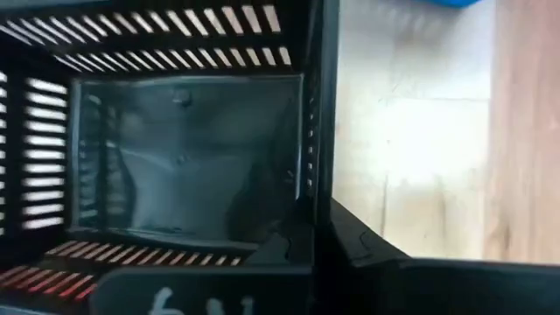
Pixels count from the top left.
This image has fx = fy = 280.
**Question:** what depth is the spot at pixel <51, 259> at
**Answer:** 5.9 inches

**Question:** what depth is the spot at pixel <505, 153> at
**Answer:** 5.0 inches

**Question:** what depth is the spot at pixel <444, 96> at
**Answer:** 5.1 inches

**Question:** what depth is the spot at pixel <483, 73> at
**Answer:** 5.1 inches

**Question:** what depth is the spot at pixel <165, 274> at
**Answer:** 1.3 inches

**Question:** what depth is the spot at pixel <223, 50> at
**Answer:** 5.4 inches

